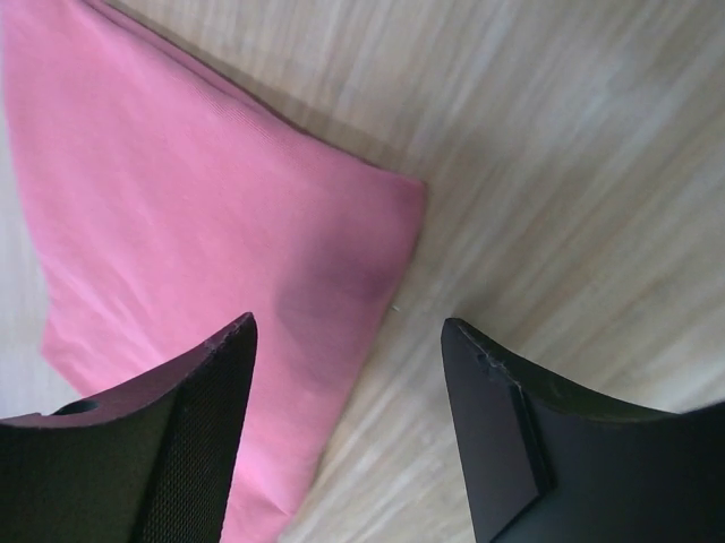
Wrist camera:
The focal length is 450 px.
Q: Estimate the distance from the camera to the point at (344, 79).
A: 143 mm
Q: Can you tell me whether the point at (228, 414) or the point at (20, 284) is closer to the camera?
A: The point at (228, 414)
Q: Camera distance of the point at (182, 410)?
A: 85 mm
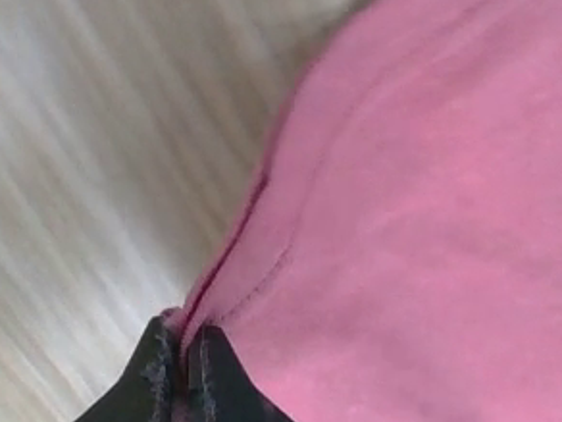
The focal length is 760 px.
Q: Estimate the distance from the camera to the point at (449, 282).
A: 207 mm
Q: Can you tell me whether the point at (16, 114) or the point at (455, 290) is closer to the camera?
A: The point at (16, 114)
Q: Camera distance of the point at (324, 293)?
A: 201 mm
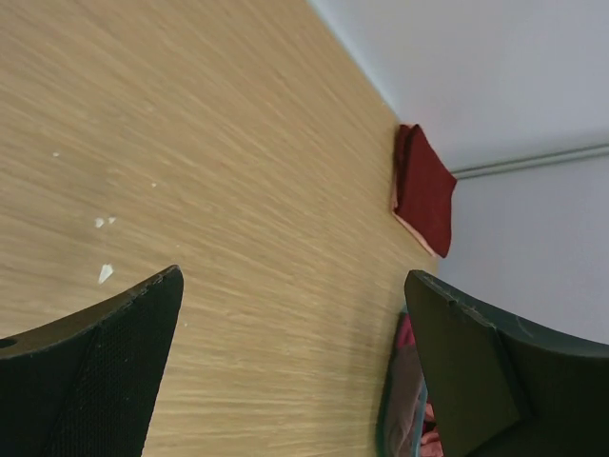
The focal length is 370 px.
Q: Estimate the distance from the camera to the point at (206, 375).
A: 369 mm
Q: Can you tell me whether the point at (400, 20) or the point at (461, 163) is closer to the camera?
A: The point at (400, 20)
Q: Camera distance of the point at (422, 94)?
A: 770 mm
